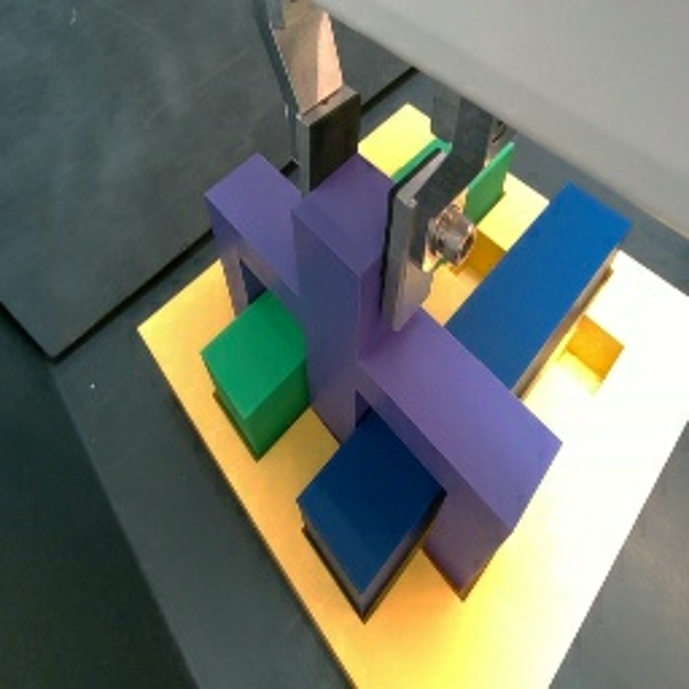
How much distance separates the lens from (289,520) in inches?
7.43

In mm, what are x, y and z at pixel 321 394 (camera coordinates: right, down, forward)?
(-7, 16, 196)

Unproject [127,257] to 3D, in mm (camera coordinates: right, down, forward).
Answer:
(-156, -51, 313)

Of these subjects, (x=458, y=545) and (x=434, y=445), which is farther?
(x=458, y=545)

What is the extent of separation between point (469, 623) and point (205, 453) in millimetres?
169

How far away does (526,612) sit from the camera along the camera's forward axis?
6.56 inches

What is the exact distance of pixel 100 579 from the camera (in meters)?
0.204

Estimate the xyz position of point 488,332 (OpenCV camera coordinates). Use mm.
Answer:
(70, -5, 193)

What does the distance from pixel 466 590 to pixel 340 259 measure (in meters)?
0.130

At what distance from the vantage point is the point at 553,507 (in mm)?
184

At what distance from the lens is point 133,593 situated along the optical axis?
0.217 meters

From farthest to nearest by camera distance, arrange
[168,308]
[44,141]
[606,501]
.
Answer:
1. [44,141]
2. [168,308]
3. [606,501]

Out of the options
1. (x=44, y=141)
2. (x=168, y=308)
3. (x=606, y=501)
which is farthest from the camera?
(x=44, y=141)

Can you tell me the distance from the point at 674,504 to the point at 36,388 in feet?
1.260

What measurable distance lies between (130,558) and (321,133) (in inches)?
8.07

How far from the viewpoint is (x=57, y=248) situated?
0.958 feet

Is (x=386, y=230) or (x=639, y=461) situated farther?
(x=639, y=461)

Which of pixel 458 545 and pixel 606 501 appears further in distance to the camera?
pixel 606 501

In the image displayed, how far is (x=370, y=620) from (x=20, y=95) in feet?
1.068

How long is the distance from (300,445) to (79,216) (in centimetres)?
21.7

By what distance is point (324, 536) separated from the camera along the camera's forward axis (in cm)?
15.4

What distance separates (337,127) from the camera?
5.28 inches

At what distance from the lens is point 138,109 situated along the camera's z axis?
0.311 meters
